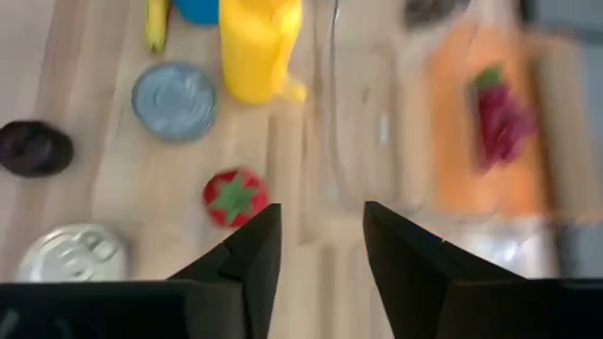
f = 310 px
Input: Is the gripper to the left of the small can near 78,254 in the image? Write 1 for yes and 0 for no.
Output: 0
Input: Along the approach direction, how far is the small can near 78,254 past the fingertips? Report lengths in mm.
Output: 129 mm.
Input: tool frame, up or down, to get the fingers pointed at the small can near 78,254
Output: Down.
